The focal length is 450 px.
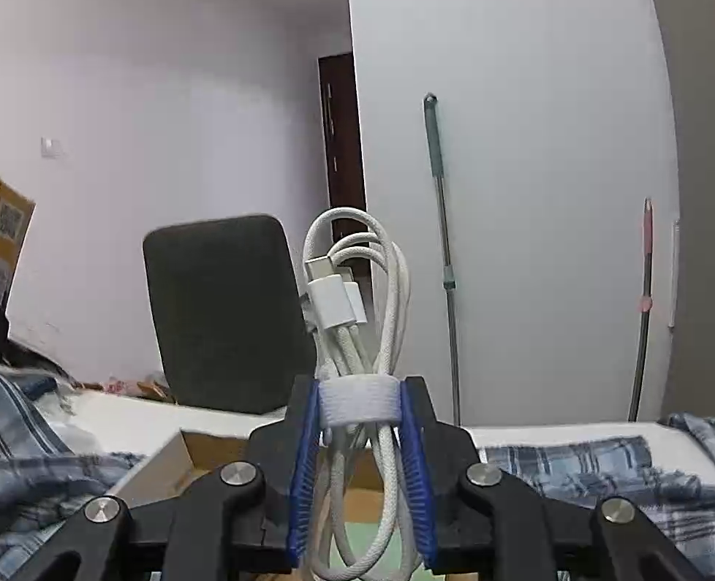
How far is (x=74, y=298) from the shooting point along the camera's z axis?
1.67m

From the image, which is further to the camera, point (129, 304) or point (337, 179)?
point (337, 179)

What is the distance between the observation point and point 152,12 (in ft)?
6.27

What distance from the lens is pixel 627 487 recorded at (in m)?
0.26

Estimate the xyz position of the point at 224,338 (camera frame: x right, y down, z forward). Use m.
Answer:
(-0.322, 0.116, 1.053)

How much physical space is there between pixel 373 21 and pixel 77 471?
4.487ft

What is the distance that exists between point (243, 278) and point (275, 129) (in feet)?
8.44

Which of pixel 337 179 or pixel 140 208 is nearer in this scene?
pixel 140 208

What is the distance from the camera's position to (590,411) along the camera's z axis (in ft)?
4.16

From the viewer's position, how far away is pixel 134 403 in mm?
482

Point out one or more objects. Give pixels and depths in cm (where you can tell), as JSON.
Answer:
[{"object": "blue plaid cloth", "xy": [683, 522], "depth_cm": 19.2}, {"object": "coiled white cable", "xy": [358, 340]}]

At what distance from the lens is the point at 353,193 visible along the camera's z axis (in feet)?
13.61

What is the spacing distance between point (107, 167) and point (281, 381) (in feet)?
4.62

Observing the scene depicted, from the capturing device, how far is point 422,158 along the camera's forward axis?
4.170 feet

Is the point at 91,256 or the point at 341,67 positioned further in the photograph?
the point at 341,67

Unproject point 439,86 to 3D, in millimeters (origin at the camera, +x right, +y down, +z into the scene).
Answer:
(239, -592, 1201)

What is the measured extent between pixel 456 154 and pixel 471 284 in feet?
1.26

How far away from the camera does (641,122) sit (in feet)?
3.35
